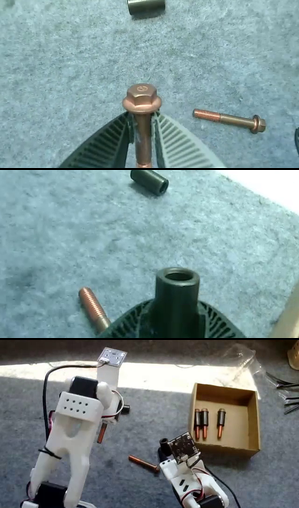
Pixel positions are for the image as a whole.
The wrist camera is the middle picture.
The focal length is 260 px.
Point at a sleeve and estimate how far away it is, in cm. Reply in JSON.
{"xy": [176, 304], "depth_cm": 10.7}
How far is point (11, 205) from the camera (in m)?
0.23
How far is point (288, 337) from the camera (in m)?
0.15
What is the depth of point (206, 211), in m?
0.25
